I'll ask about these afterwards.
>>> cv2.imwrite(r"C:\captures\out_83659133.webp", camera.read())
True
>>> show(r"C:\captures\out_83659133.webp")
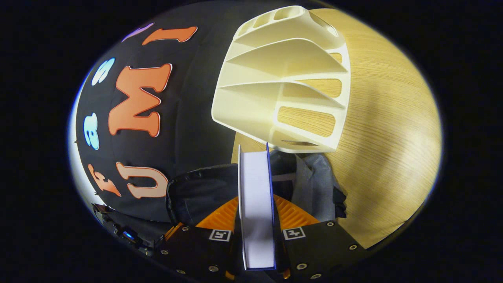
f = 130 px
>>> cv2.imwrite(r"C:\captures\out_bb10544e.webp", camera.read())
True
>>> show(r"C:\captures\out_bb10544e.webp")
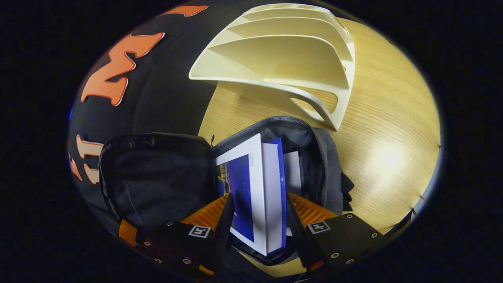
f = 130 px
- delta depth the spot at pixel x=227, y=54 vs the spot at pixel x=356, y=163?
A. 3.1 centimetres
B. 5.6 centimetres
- A
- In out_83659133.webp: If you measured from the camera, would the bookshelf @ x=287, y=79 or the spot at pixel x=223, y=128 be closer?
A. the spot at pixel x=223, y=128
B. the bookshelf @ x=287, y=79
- B
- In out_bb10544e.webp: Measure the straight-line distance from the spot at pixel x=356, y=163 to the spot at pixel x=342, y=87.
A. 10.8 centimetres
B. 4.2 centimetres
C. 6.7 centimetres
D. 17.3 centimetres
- D
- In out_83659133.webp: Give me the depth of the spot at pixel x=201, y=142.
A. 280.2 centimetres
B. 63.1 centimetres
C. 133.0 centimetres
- B
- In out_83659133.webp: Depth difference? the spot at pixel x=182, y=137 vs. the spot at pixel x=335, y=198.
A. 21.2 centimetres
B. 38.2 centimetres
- B
